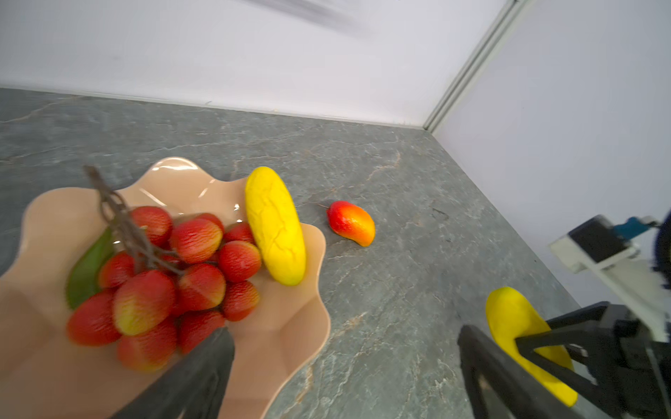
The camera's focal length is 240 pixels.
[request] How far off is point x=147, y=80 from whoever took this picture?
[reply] 15.9 in
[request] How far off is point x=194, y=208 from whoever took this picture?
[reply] 10.9 in
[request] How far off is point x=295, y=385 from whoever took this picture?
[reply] 9.4 in
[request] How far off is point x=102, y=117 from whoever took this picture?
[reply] 13.5 in
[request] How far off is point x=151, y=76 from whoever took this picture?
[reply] 15.8 in
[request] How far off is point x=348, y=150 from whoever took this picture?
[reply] 20.6 in
